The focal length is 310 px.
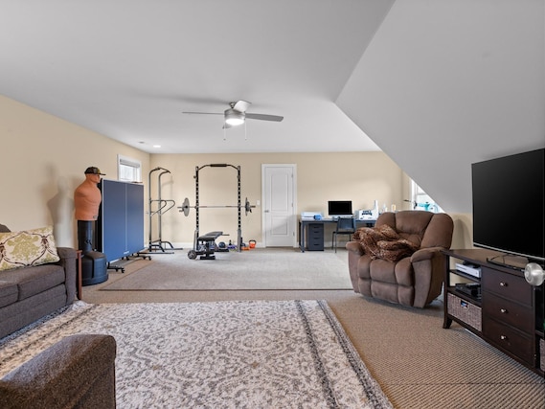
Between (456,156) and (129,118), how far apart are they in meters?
4.05

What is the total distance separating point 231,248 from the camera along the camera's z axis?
22.7 ft

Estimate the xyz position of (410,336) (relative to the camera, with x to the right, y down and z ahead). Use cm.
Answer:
(114, 109, 259)

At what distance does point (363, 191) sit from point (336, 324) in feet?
17.0

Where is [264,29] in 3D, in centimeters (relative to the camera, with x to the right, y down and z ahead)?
(-6, -122, 214)

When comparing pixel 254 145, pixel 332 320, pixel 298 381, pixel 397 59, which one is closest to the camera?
pixel 298 381

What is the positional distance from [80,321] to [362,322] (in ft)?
8.52

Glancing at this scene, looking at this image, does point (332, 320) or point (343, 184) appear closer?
point (332, 320)

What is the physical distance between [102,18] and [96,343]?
1.99 m

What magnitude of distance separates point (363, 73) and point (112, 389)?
2840 millimetres

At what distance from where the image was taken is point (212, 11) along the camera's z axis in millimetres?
1928

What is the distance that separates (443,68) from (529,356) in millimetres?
1866

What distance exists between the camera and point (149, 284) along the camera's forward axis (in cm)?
412

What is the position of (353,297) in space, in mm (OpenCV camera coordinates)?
(941, 1079, 3609)

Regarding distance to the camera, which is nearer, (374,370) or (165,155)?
(374,370)

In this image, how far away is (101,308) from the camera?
310cm

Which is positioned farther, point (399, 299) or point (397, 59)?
point (399, 299)

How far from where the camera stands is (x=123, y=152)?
6.10m

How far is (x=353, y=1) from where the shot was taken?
1860mm

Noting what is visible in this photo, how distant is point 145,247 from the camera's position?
22.6 ft

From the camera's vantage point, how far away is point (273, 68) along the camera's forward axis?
109 inches

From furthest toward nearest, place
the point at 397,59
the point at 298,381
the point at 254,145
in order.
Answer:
the point at 254,145, the point at 397,59, the point at 298,381

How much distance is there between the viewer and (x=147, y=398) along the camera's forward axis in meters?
1.73
